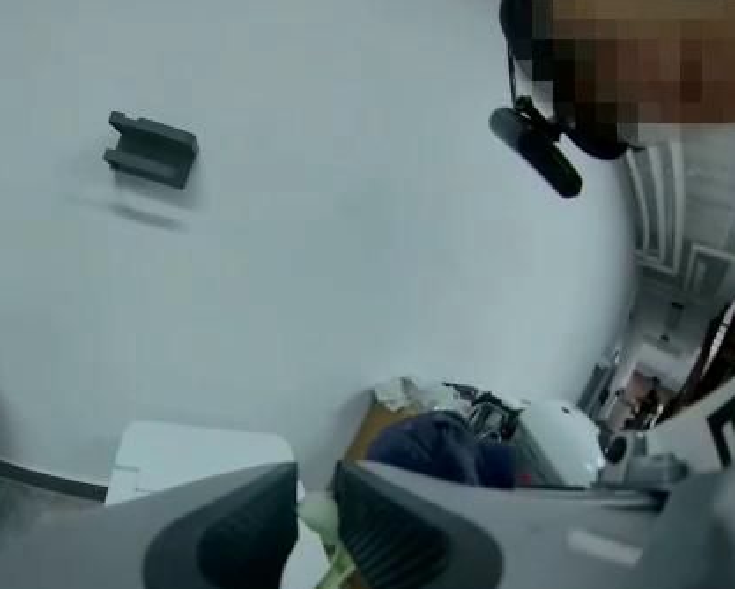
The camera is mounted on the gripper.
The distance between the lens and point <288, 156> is 56 cm.
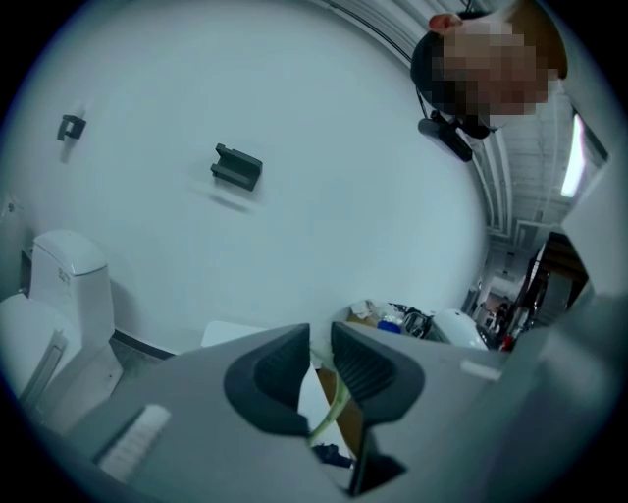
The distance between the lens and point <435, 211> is 94 cm.
